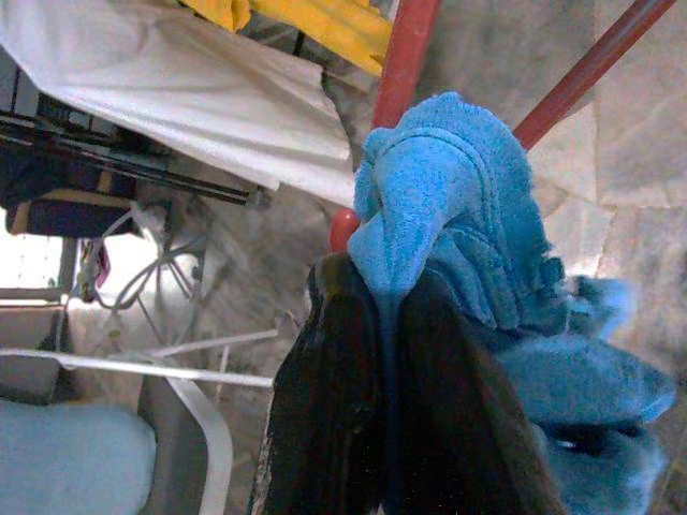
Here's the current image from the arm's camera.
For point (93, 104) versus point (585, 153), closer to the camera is point (93, 104).
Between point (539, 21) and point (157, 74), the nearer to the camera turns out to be point (157, 74).
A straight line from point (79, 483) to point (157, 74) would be 0.674 m long.
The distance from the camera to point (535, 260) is 0.109 m.
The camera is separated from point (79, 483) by 0.729 m.
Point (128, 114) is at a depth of 0.599 m.
